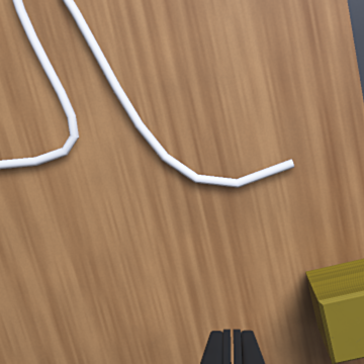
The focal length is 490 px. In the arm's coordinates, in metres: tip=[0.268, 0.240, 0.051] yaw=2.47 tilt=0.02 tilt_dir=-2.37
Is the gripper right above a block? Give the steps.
Block: at (360, 309)
Where the gripper would land: (229, 241)
Gap right in the image ≈ 0.053 m
Gap up in the image ≈ -0.019 m
Image right, in the arm's axes = (cos(yaw), sin(yaw)) = (cos(2.47), sin(2.47)) = (-0.783, 0.622)
Image up, in the arm's axes = (-sin(yaw), cos(yaw)) = (-0.622, -0.783)
Move = gap right · image right + gap up · image up = 0.053 · (-0.783, 0.622) + (-0.019) · (-0.622, -0.783) = (-0.030, 0.048) m
New position = tip + move = (0.268, 0.240) + (-0.030, 0.048) = (0.238, 0.288) m
Length of the move = √((-0.030)² + 0.048²) = 0.057 m
Lined up (within 0.02 m)? 0.057 ≥ 0.02, so no
